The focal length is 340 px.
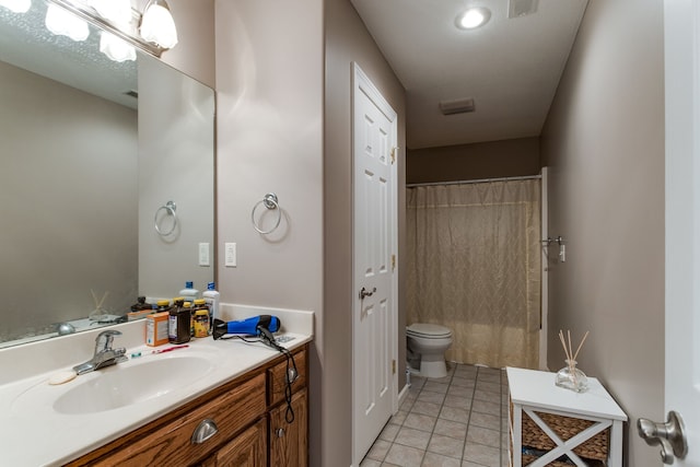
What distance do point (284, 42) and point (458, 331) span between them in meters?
3.08

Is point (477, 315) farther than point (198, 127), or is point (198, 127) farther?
point (477, 315)

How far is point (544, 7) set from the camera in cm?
174

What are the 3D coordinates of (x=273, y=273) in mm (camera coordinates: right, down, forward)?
(-345, 184, 1523)

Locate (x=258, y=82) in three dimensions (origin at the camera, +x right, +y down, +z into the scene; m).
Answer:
(-0.43, -0.71, 1.57)

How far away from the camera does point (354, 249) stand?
175 cm

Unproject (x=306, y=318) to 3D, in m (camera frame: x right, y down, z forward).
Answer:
(-0.18, 0.36, 1.44)

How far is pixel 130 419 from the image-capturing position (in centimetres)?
75

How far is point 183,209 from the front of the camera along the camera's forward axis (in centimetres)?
159

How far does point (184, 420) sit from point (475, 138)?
151 inches

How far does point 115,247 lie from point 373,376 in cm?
150

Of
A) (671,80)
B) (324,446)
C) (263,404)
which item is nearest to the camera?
(671,80)

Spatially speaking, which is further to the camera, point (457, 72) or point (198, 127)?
point (457, 72)

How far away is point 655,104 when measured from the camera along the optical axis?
94 cm

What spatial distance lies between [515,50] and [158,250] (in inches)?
93.2

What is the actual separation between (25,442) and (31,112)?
968 millimetres

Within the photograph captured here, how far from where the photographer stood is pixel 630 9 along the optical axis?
113 cm

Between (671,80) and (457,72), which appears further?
(457,72)

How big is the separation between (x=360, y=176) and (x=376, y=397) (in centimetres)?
135

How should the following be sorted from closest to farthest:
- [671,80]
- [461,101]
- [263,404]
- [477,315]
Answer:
[671,80], [263,404], [461,101], [477,315]

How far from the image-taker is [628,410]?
112cm

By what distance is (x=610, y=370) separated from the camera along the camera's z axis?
51.3 inches

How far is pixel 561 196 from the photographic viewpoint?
2.44 m
